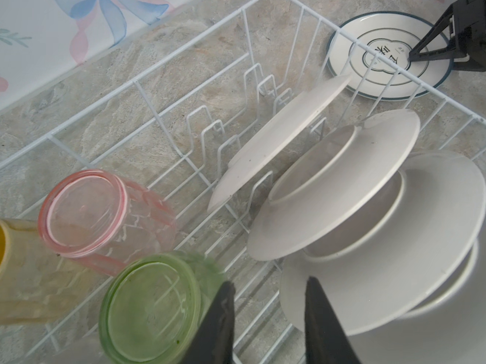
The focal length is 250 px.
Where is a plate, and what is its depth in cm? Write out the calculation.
Position in the image: (376, 280)
Edges: (297, 327), (481, 174)
Size in the image = √((481 − 297)² + (327 − 174)²) = 239 px
Actual size ≈ 15.0 cm
Distance = focal length × actual size / size in the image = 250 × 15.0 / 239 = 15.7 cm
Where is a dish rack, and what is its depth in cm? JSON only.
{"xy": [214, 113], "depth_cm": 36.2}
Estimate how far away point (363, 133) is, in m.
0.190
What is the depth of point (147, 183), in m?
0.317
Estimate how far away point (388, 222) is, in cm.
16.1
